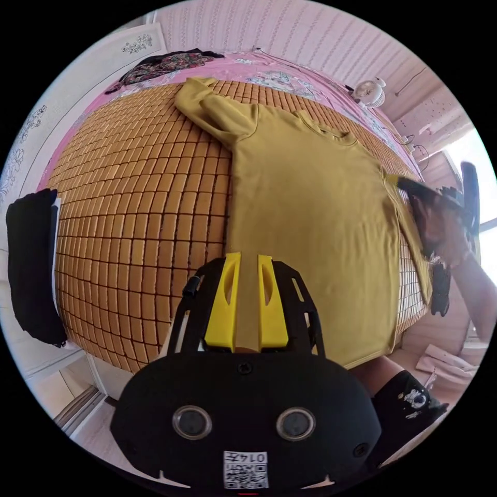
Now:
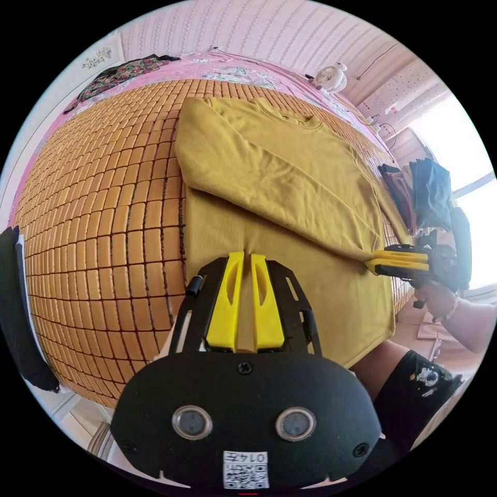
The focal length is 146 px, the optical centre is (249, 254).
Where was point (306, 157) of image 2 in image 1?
[337, 172]
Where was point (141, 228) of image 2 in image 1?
[191, 213]
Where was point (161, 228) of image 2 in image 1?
[209, 215]
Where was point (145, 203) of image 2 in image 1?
[197, 192]
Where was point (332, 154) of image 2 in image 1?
[361, 171]
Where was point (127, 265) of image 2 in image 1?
[174, 241]
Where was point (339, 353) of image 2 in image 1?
[339, 355]
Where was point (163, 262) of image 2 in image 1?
[207, 243]
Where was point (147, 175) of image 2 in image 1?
[199, 169]
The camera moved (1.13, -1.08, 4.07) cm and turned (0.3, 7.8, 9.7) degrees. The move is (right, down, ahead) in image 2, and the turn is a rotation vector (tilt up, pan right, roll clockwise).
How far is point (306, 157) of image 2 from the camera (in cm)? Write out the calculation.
In image 1: (337, 172)
Lens distortion: too large to triangulate
Estimated depth ≈ 25.4 cm
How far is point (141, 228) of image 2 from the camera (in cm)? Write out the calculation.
In image 1: (191, 213)
Lens distortion: too large to triangulate
Estimated depth ≈ 15.1 cm
